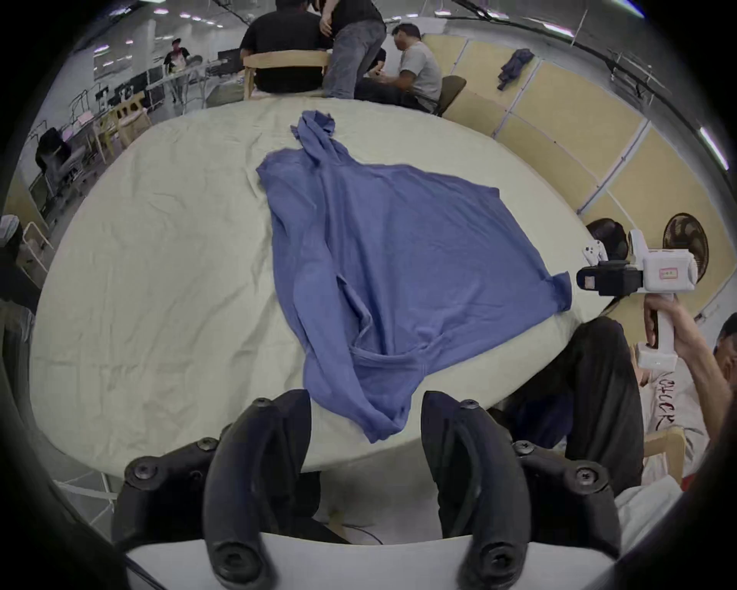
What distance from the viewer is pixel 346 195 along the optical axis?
1.011 feet

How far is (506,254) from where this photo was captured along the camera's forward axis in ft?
1.126

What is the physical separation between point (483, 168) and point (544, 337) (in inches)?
22.40

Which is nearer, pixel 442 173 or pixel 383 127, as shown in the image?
pixel 442 173

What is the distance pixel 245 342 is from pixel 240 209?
19.7 cm

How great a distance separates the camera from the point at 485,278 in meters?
0.297

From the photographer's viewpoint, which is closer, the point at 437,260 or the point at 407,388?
the point at 407,388

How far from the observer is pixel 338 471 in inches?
5.96

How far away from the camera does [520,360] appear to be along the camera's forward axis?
0.803 feet

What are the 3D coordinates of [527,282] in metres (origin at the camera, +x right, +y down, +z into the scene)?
(0.283, -0.024, 0.322)

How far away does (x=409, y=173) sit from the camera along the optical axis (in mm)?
396

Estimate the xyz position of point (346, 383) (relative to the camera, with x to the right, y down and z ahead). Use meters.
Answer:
(-0.018, 0.070, 0.165)

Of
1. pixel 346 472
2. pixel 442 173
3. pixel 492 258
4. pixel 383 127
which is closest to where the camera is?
pixel 346 472

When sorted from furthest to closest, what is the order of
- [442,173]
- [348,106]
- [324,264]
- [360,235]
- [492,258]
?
[348,106] → [442,173] → [492,258] → [360,235] → [324,264]

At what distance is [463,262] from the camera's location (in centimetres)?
30.1

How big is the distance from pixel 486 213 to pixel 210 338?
512 mm

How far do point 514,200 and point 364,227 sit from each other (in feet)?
1.675

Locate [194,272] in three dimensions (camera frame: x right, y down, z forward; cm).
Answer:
(-20.8, -2.9, 20.5)

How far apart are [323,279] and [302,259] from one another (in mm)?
39

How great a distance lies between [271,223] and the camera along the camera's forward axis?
262mm

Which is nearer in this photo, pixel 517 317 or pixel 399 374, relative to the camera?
pixel 399 374

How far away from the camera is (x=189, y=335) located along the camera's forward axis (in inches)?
6.78

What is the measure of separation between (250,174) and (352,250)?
0.247 metres
